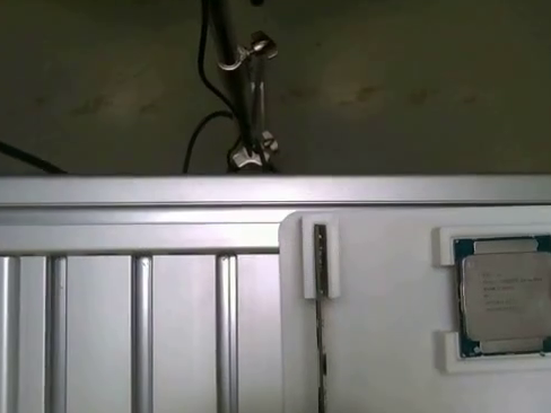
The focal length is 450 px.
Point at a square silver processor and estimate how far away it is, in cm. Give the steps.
Position in the image: (510, 296)
Endpoints: (508, 253), (510, 348)
Size in the image = √((510 − 508)² + (348 − 253)²) = 95 px
Physical size ≈ 4.2 cm
Distance from the camera = focal length × physical size / size in the image = 450 × 4.2 / 95 = 19.9 cm
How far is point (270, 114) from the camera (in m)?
1.10
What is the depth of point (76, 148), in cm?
107.8
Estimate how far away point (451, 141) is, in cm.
111.1
